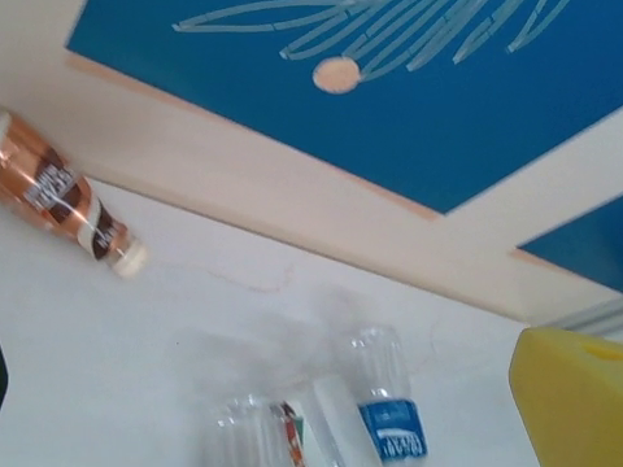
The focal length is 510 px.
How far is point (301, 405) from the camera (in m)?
0.446
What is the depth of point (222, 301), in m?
0.487
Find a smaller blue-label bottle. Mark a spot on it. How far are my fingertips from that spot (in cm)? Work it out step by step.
Where the fingertips would meet: pixel (255, 355), depth ≈ 9.4 cm
Smaller blue-label bottle: pixel (371, 359), depth ≈ 48.2 cm
Ahead = object depth − fingertip depth = 48.2 − 9.4 = 38.8 cm
Right of the fingertips ≈ 11.6 cm
Down from the fingertips ≈ 15.0 cm
Distance = √(ahead² + right² + down²) = √(38.8² + 11.6² + 15.0²) = 43.2 cm
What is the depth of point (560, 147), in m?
0.467
